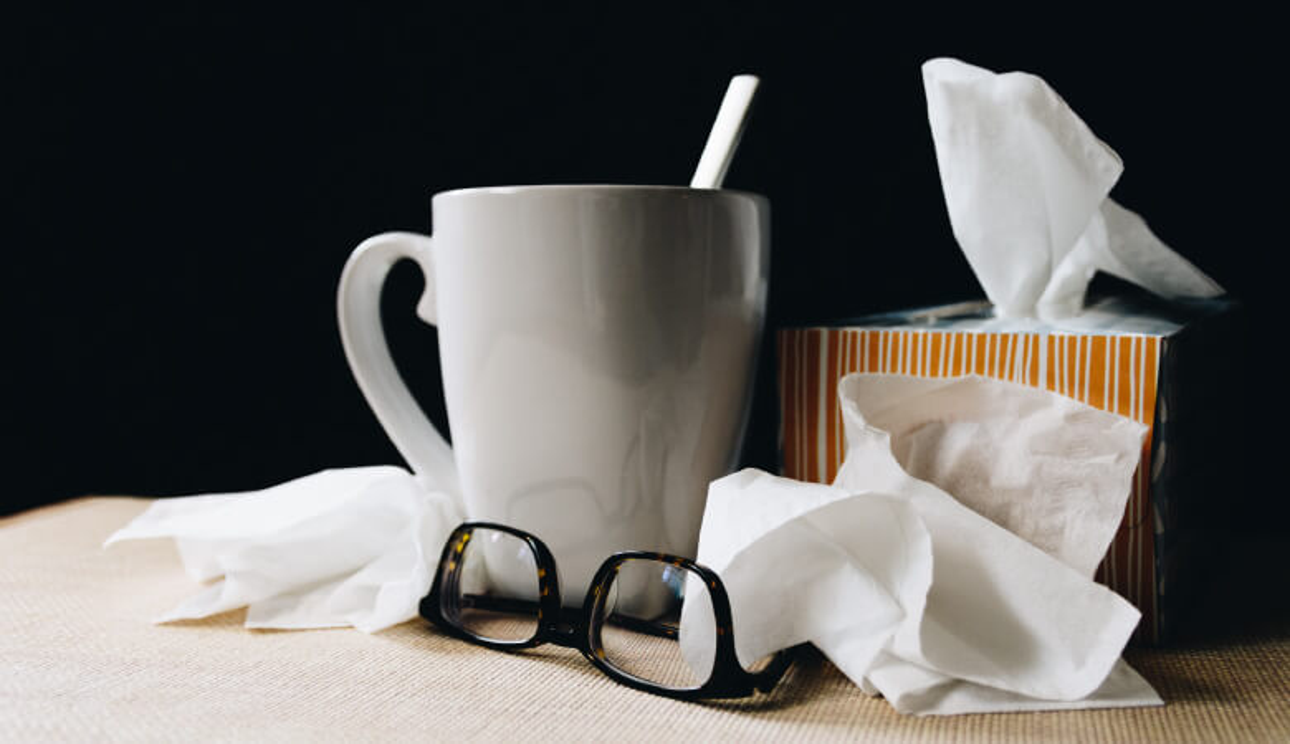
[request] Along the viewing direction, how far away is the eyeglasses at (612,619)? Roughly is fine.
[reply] Approximately 40 centimetres.
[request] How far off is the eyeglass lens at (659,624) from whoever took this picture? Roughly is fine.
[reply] Close to 41 centimetres.
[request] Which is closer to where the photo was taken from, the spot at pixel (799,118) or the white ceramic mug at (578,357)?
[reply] The nearer one is the white ceramic mug at (578,357).
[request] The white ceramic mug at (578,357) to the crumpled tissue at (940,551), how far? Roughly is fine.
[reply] Close to 11 centimetres.
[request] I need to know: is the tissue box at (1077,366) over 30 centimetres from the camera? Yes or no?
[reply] Yes.
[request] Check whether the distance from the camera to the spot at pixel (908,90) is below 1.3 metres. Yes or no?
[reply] Yes.
